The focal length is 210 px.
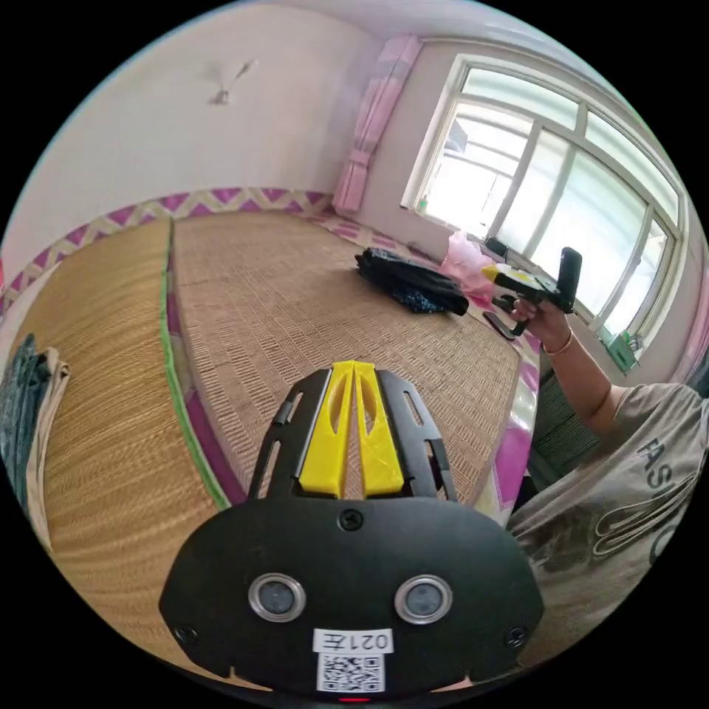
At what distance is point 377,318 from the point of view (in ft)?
2.432

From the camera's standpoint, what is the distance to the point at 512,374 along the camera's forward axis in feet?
2.527

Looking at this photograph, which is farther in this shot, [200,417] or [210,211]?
[210,211]

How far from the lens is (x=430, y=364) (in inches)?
25.28

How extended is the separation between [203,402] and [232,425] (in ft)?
0.277

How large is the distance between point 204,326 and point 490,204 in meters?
2.472

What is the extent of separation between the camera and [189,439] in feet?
0.946

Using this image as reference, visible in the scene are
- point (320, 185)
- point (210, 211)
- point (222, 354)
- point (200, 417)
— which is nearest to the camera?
point (200, 417)

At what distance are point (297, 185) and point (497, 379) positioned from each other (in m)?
2.727

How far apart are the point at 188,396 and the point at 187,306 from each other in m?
0.348

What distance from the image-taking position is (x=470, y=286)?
1334mm

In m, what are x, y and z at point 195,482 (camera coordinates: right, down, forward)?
(-0.274, 0.205, 0.248)

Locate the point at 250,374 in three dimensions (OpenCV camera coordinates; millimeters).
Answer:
(-241, 30, 432)

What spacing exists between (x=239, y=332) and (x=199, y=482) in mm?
387

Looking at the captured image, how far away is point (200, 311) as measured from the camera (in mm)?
515

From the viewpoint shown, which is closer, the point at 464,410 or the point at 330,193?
the point at 464,410

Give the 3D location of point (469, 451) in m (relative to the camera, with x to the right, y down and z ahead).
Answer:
(0.281, 0.229, 0.452)

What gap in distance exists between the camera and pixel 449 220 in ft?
5.864

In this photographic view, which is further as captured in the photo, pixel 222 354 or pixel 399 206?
pixel 399 206

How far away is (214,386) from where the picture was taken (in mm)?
378

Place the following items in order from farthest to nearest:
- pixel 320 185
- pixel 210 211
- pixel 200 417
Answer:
pixel 320 185, pixel 210 211, pixel 200 417

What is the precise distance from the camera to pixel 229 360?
17.26 inches

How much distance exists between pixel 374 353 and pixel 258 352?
321 mm
